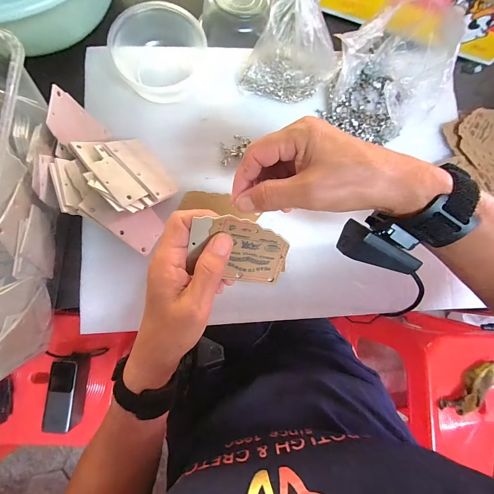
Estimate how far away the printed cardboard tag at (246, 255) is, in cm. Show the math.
Endpoints: (210, 236), (280, 236)
Real size ~ 5.9 cm
Size in pixels = 280 - 210 = 70 px
Focal length ~ 270 px
Distance = focal length * real size / size in pixels = 270 * 5.9 / 70 = 22.8 cm
